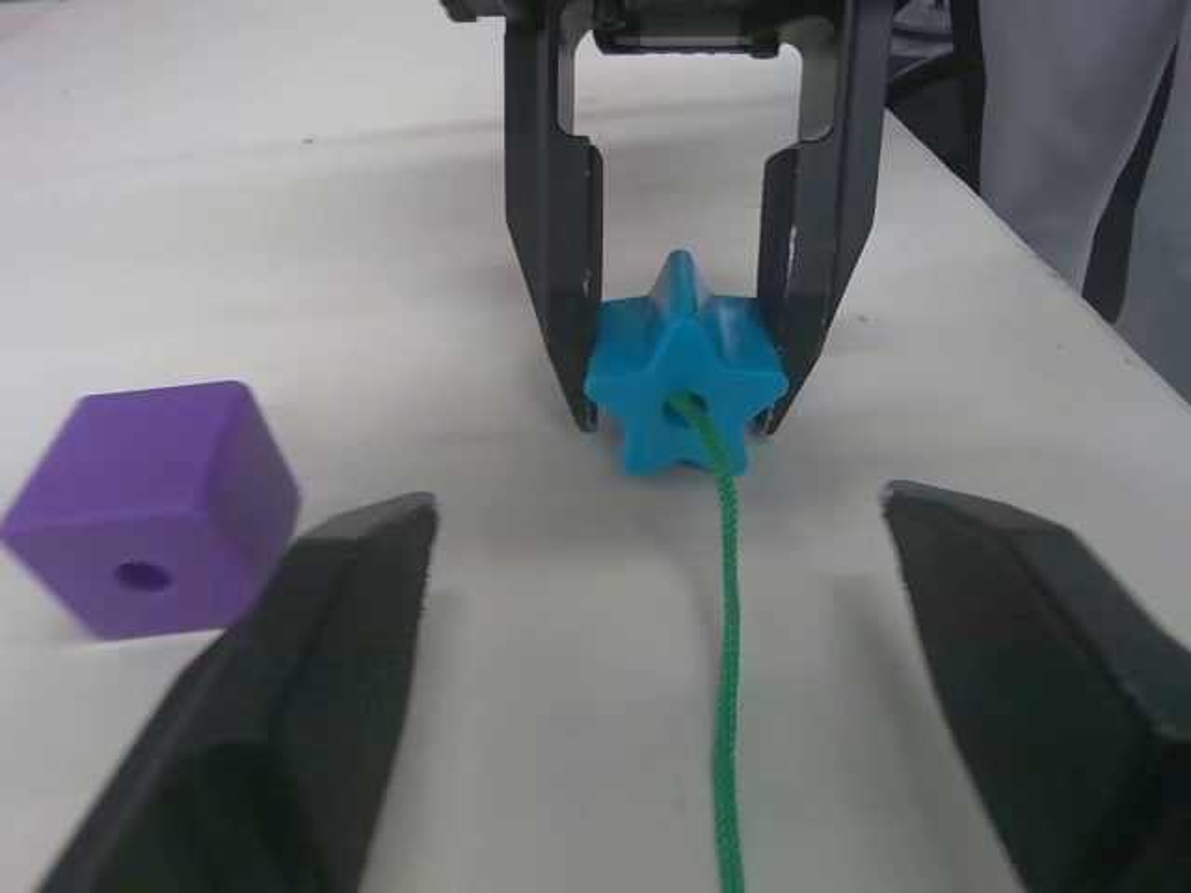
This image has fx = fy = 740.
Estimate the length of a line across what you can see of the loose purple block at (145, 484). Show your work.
True size ≈ 3.9 cm
Endpoints: (136, 392), (161, 633)
Size in the image = √((161 − 136)² + (633 − 392)²) = 242 px
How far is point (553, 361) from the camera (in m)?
0.134
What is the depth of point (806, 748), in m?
0.099
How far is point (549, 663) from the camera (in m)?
0.112
